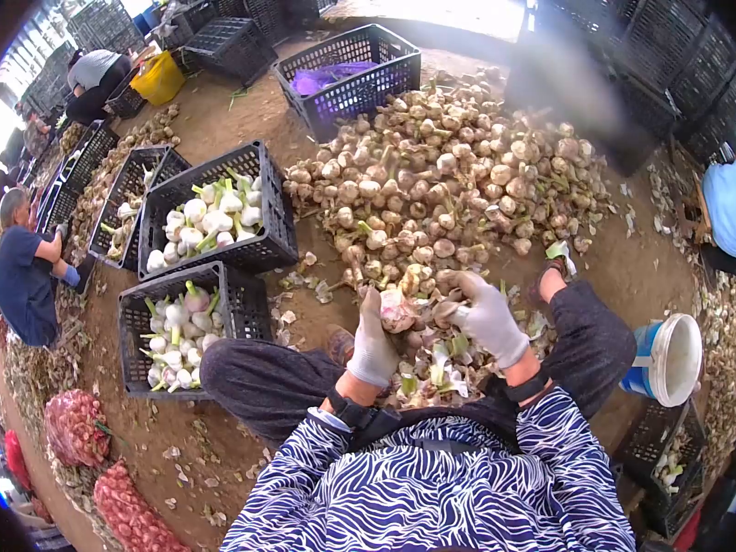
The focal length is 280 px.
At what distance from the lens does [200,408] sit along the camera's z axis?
69.5cm

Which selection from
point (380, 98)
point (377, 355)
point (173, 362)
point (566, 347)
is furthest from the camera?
point (380, 98)

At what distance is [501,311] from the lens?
322 mm

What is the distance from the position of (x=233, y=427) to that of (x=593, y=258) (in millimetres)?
1275

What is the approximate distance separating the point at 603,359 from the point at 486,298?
234 mm

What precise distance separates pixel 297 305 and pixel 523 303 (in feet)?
2.117

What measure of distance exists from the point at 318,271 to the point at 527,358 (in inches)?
23.60

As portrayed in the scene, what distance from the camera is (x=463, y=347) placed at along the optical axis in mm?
668

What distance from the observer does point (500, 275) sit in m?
0.743

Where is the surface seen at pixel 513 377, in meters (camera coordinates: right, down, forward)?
(0.189, 0.133, 0.317)

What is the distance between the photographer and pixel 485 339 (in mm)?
321

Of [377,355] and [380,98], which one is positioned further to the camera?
[380,98]

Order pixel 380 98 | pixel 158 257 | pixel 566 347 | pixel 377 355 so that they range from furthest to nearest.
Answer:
pixel 380 98
pixel 158 257
pixel 566 347
pixel 377 355

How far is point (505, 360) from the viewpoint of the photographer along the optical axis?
0.313m

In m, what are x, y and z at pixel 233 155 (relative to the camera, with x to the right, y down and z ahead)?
(-0.363, -0.324, 0.649)

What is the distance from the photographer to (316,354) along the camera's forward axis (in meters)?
0.570

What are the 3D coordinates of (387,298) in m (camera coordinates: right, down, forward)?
(0.025, 0.030, 0.369)

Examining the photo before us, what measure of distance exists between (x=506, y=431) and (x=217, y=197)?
834 mm

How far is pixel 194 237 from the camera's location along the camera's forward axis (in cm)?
61.3

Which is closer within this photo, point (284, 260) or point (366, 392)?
point (366, 392)

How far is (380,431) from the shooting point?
1.132 ft

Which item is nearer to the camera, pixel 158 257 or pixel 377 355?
pixel 377 355

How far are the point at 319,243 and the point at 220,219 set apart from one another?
0.298 metres
